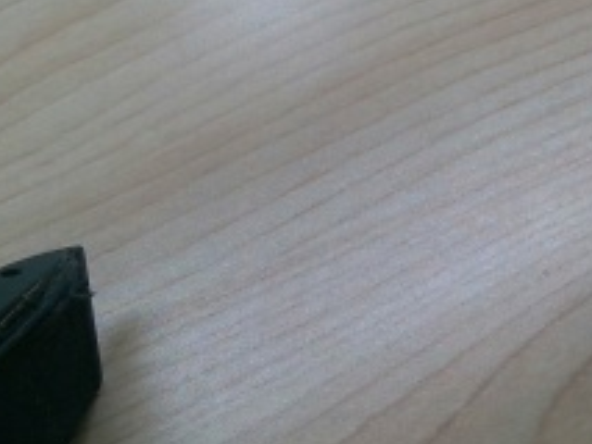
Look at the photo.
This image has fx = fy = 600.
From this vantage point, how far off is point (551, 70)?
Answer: 119 mm
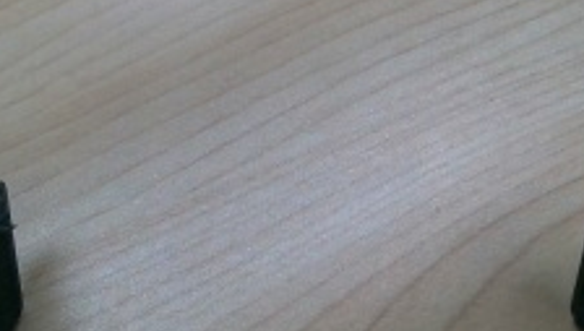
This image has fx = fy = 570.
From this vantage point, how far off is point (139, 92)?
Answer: 110 mm
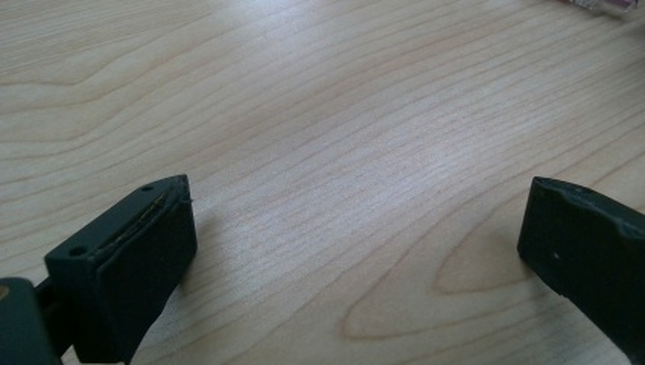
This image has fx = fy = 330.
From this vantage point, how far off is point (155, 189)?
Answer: 74 mm
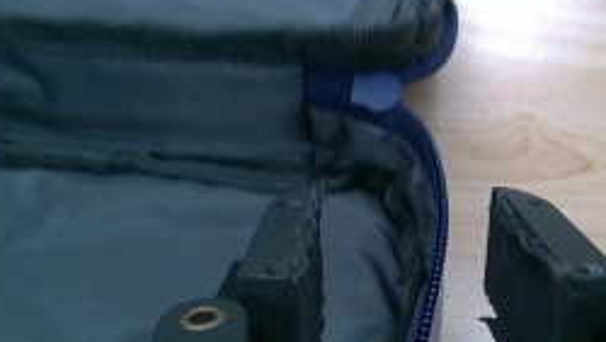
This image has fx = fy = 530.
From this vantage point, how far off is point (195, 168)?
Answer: 173 mm
